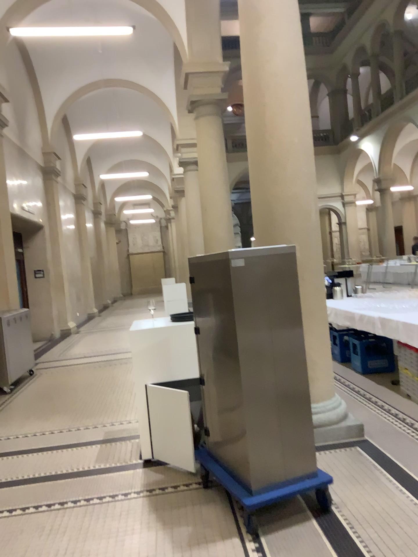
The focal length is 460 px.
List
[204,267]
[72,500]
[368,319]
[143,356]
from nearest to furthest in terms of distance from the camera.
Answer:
[204,267] < [72,500] < [143,356] < [368,319]

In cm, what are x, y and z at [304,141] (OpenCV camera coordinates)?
(73, -104, 354)

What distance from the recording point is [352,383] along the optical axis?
4.75 m

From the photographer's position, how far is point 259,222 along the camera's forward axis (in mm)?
3611

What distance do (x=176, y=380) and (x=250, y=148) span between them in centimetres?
191

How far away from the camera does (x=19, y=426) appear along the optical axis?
183 inches

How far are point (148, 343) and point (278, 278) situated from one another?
131cm

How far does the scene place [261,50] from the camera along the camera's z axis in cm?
354

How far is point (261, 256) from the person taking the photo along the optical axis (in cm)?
248

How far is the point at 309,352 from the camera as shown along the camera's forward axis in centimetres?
355

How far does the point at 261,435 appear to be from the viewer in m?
2.45

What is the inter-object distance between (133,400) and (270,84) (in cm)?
339

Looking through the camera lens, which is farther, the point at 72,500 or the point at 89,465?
the point at 89,465

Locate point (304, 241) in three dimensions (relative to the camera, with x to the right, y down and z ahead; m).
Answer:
(0.74, -0.28, 3.60)

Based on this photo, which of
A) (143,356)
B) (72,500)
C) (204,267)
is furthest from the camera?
(143,356)

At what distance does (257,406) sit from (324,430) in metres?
1.29

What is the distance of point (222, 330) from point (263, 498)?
901mm

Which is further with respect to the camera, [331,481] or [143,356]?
[143,356]

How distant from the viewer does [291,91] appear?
3535 millimetres

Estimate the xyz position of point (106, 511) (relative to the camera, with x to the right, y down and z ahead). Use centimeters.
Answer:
(-62, 141, 277)

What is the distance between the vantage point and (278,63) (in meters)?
3.54

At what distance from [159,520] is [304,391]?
111 cm

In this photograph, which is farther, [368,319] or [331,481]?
[368,319]
